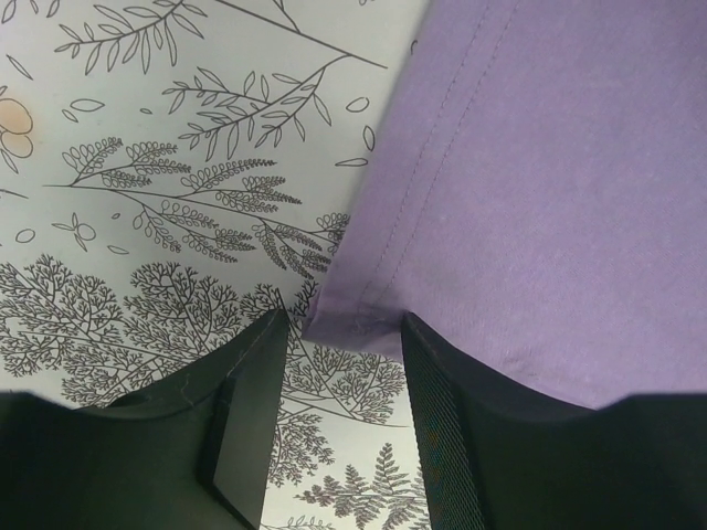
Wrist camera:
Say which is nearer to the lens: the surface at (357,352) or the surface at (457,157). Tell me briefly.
Going with the surface at (457,157).
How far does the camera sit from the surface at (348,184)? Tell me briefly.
Roughly 129 millimetres from the viewpoint.
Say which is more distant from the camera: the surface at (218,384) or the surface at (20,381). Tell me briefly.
Probably the surface at (20,381).
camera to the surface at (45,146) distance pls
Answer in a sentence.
It's about 124 millimetres away.
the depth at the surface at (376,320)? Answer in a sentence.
The camera is 151 millimetres from the surface at (376,320).
